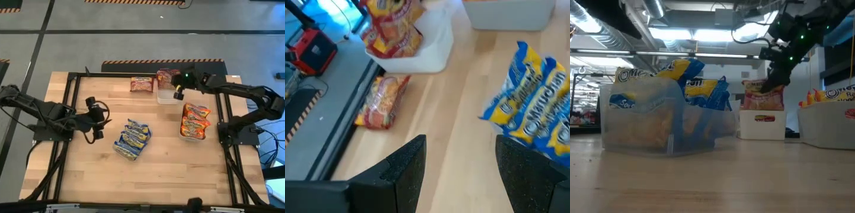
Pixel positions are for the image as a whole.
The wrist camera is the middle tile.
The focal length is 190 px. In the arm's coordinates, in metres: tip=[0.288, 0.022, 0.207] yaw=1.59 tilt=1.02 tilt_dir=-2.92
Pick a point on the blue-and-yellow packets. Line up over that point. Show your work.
Blue-and-yellow packets: at (553, 112)
Going straight down, the gripper lands at: (496, 206)
Offset right in the image ≈ 0.090 m
Offset up in the image ≈ 0.081 m
Image right, in the arm's axes = (cos(yaw), sin(yaw)) = (cos(1.59), sin(1.59)) = (-0.019, 1.000)
Image up, in the arm's axes = (-sin(yaw), cos(yaw)) = (-1.000, -0.019)
Move = offset right × image right + offset up × image up = 0.090 × (-0.019, 1.000) + 0.081 × (-1.000, -0.019) = (-0.083, 0.088) m
Target = tip + move = (0.288, 0.022) + (-0.083, 0.088) = (0.205, 0.110) m
Length of the move = √((-0.083)² + 0.088²) = 0.121 m
Lined up before the move (within 0.02 m)? 0.121 ≥ 0.02, so no
